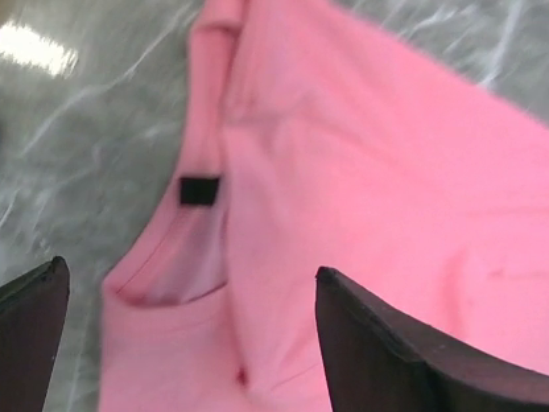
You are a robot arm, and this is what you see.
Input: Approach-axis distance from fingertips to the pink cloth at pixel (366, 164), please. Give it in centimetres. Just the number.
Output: 13.1
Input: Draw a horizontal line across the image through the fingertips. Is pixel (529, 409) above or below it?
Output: below
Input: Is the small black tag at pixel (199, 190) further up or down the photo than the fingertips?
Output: up
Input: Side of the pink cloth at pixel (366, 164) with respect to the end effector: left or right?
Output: right
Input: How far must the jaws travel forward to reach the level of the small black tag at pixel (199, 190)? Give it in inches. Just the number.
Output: 3.9
